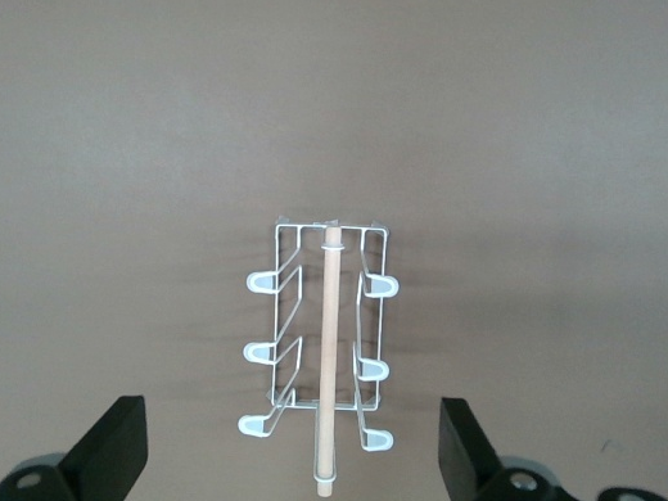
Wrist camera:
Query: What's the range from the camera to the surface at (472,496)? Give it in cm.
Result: 12.5cm
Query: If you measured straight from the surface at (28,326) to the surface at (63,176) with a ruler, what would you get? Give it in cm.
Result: 19.6cm
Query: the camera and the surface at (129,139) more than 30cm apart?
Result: Yes
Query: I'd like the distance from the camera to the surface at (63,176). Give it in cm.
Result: 59.4cm
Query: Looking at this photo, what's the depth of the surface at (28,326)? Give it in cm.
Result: 61.8cm
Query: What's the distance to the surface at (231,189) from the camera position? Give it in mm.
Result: 599mm
